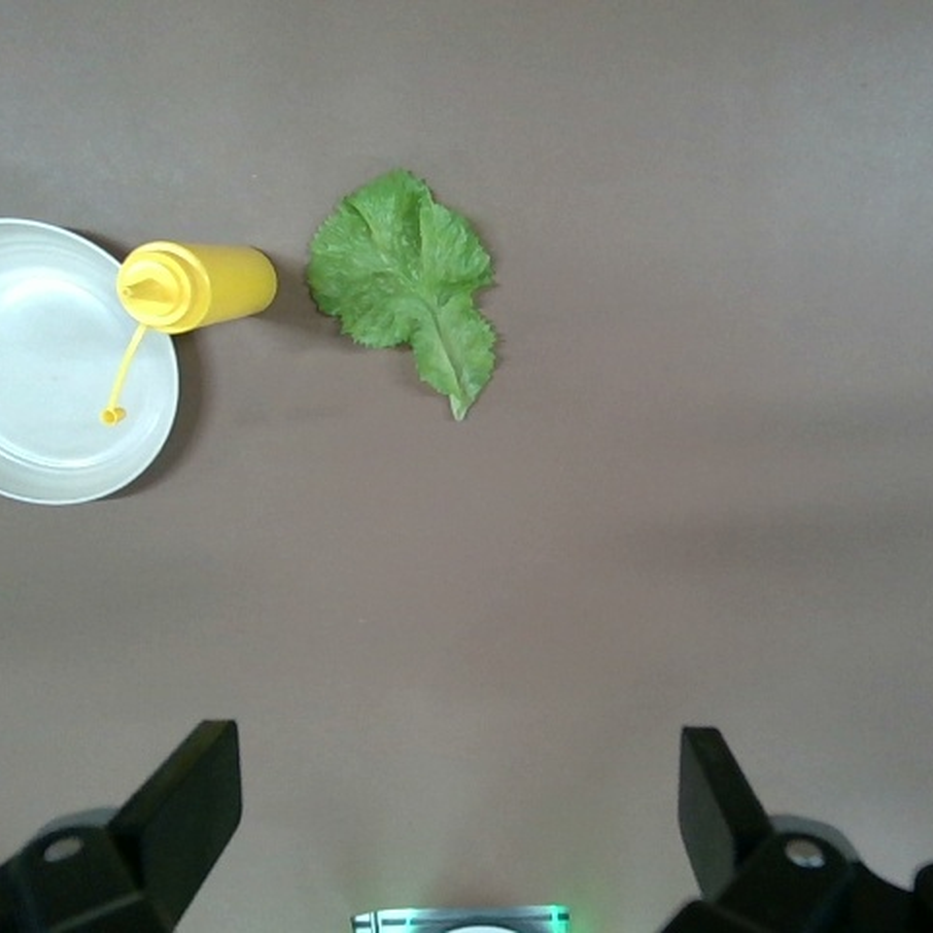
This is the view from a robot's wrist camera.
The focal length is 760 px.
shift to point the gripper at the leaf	left 6.4 cm / up 15.9 cm
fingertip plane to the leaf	37.1 cm
